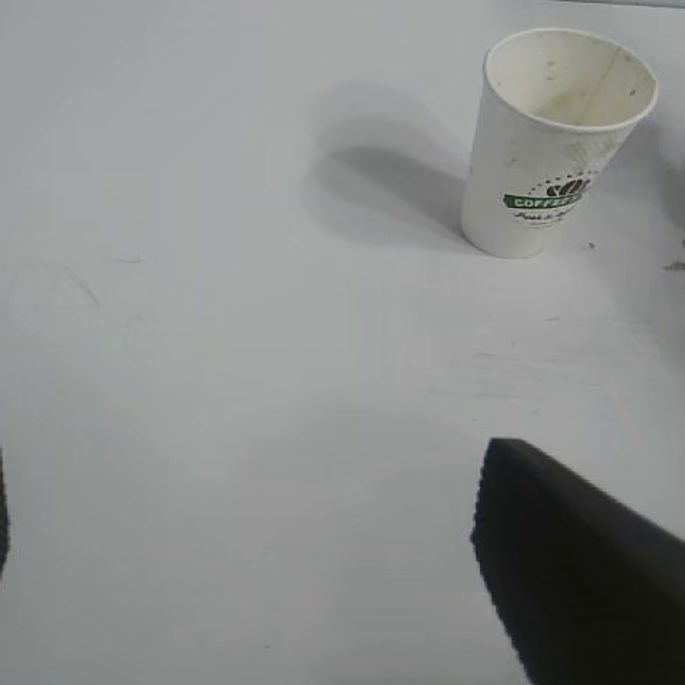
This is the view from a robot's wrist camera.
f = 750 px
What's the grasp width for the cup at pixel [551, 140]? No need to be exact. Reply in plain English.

About 8 centimetres across.

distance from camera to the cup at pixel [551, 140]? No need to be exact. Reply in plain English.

39 centimetres from the camera.

